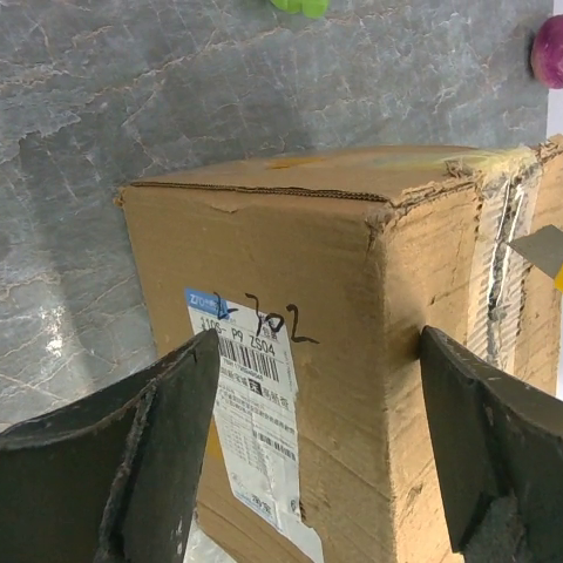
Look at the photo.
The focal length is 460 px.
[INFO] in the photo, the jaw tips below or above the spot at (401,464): above
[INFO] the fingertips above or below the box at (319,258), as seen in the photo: below
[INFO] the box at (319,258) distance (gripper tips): 3 cm
